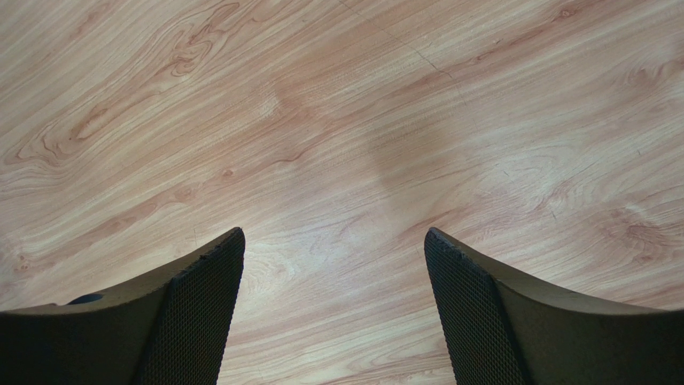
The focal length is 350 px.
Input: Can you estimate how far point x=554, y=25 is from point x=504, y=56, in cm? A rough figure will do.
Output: 3 cm
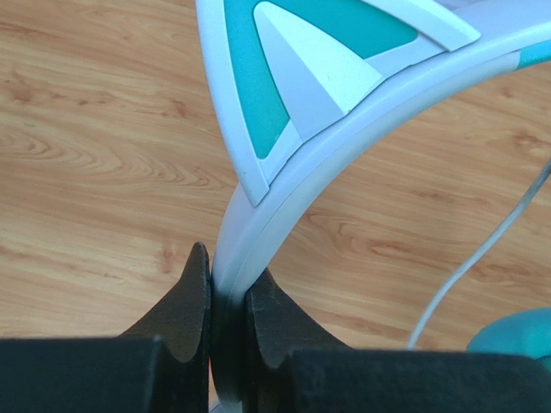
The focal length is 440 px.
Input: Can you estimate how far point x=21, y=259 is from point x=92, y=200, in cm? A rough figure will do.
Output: 10 cm
